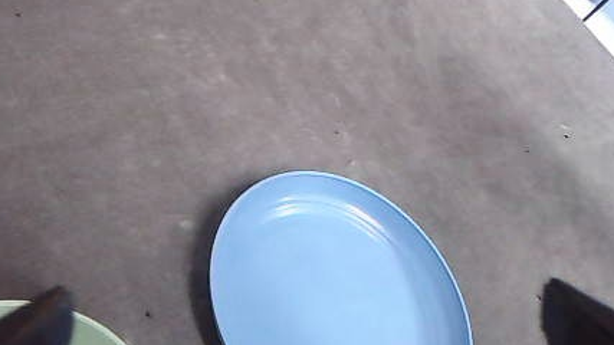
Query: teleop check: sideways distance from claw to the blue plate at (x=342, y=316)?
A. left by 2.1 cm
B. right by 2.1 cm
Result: B
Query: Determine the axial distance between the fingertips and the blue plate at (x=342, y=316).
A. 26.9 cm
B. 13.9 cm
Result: A
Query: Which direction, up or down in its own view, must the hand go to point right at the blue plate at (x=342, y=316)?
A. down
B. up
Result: A
